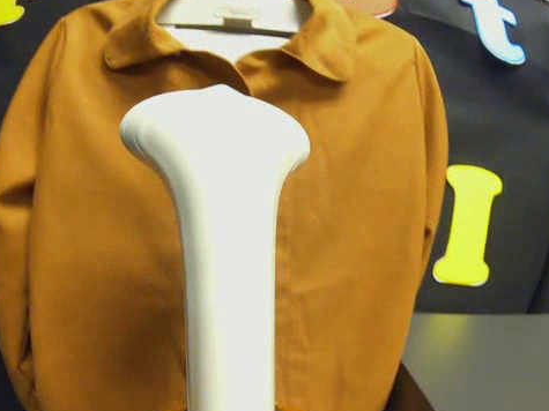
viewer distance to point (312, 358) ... 306 mm
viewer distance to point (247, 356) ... 108 mm
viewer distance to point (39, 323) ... 272 mm
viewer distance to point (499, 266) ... 817 mm
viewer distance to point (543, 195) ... 819 mm
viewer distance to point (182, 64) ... 302 mm
